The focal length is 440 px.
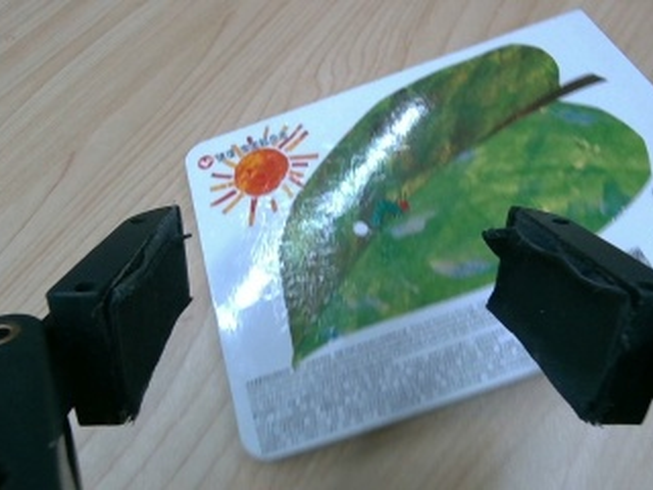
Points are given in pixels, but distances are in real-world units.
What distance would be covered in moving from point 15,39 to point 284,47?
0.541 feet

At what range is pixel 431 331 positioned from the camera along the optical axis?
146 millimetres

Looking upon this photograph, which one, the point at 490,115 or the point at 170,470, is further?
the point at 490,115

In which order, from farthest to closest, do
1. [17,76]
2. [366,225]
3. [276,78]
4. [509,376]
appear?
[17,76]
[276,78]
[366,225]
[509,376]

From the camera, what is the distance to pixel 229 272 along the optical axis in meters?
0.165

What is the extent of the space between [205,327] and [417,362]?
0.076m

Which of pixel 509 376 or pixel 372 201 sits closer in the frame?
pixel 509 376

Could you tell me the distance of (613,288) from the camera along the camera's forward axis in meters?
0.074

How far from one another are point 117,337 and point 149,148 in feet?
0.493

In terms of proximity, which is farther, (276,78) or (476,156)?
(276,78)

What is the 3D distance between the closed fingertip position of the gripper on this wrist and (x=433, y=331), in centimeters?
4.9

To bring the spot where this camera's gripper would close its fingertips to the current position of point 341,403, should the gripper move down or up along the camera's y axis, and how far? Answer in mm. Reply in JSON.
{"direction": "down", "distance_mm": 43}

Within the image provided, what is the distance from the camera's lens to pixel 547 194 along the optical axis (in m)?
0.164

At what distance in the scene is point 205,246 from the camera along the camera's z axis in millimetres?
173

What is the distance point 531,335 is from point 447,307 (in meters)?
0.053

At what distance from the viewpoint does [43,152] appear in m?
0.208

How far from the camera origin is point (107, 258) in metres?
0.080

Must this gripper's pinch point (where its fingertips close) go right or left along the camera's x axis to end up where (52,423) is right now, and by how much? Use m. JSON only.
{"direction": "left", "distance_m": 0.039}

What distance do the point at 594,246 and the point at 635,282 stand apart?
1.3 cm

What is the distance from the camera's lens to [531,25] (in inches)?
8.22

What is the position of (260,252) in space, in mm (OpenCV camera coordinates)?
(-25, 3, 168)

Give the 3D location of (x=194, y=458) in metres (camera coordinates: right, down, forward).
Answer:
(-0.043, 0.070, 0.142)

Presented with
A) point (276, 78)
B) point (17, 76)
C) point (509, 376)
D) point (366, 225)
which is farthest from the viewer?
point (17, 76)

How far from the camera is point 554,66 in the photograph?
18.9 centimetres

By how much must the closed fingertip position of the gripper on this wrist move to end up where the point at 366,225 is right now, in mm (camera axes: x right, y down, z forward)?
(8, -14, 56)

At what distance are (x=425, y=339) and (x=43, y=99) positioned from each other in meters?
0.224

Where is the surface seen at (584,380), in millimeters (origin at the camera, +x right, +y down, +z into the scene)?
(46, 25, 81)
